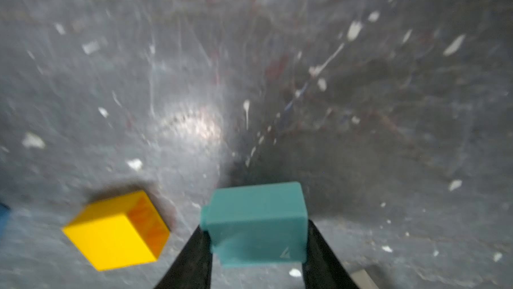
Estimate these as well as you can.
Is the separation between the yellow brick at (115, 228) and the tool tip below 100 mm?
Yes

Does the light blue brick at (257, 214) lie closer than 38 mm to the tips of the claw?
Yes

